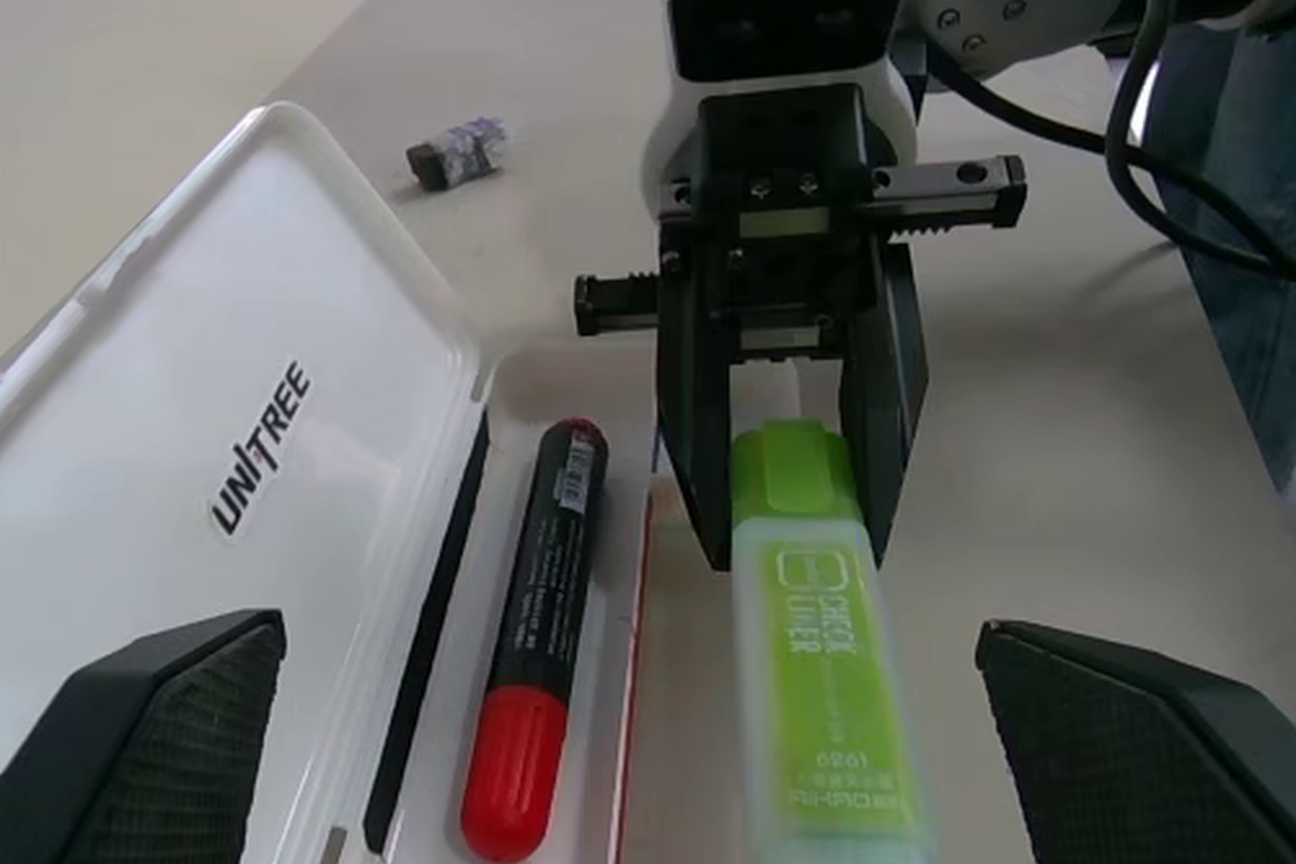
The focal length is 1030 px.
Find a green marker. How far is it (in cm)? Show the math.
Position in the image: (831, 697)
Edges: (740, 684), (894, 665)
Size in pixels = √((894 − 740)² + (684 − 665)²) = 155 px
Real size ≈ 2.4 cm
Depth = focal length × real size ÷ size in pixels = 1030 × 2.4 ÷ 155 = 15.9 cm
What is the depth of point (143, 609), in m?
0.173
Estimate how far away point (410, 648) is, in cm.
22.7
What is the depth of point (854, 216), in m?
0.204
